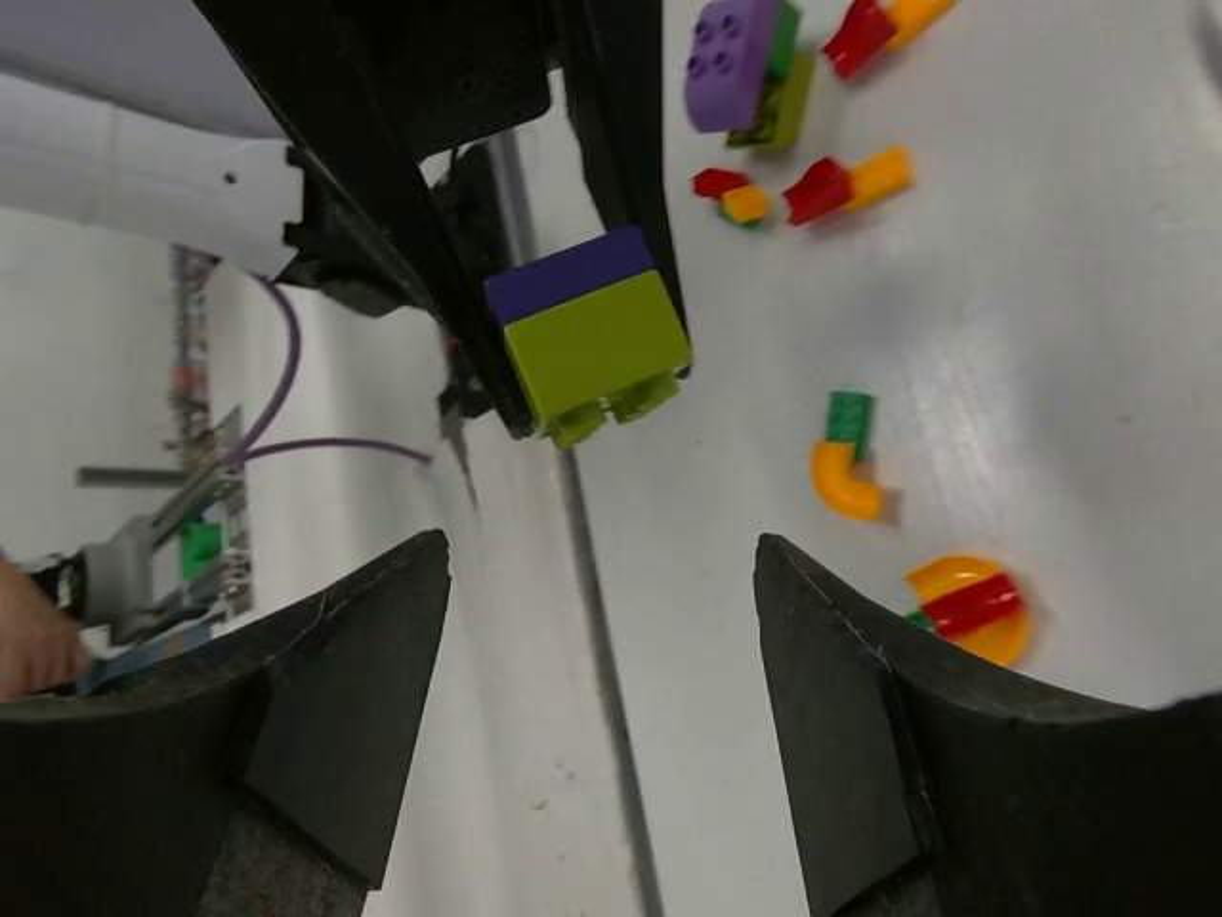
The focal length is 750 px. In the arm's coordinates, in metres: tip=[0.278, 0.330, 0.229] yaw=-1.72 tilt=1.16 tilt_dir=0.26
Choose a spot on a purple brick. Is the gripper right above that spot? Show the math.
Purple brick: at (736, 29)
Going straight down, the gripper lands at: (968, 549)
Error right in the image ~ -0.068 m
Error up in the image ~ 0.230 m
Image right, in the arm's axes = (cos(yaw), sin(yaw)) = (cos(-1.72), sin(-1.72)) = (-0.149, -0.989)
Image up, in the arm's axes = (-sin(yaw), cos(yaw)) = (0.989, -0.149)
Move = error right * image right + error up * image up = -0.068 * (-0.149, -0.989) + 0.230 * (0.989, -0.149) = (0.238, 0.033) m
New position = tip + move = (0.278, 0.330) + (0.238, 0.033) = (0.516, 0.363) m
Length of the move = sqrt(0.238**2 + 0.033**2) = 0.240 m
Lined up (within 0.02 m)? 0.240 >= 0.02, so no
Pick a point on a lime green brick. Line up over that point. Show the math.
Lime green brick: at (617, 335)
Going straight down, the gripper lands at: (968, 549)
Error right in the image ~ 0.010 m (measured in the arm's xy plane; from this camera angle, the point appears left of the landing spot)
Error up in the image ~ 0.040 m
Image right, in the arm's axes = (cos(yaw), sin(yaw)) = (cos(-1.72), sin(-1.72)) = (-0.149, -0.989)
Image up, in the arm's axes = (-sin(yaw), cos(yaw)) = (0.989, -0.149)
Move = error right * image right + error up * image up = 0.010 * (-0.149, -0.989) + 0.040 * (0.989, -0.149) = (0.038, -0.016) m
New position = tip + move = (0.278, 0.330) + (0.038, -0.016) = (0.316, 0.314) m
Length of the move = sqrt(0.038**2 + (-0.016)**2) = 0.041 m
Lined up already (within 0.02 m)? 0.041 >= 0.02, so no
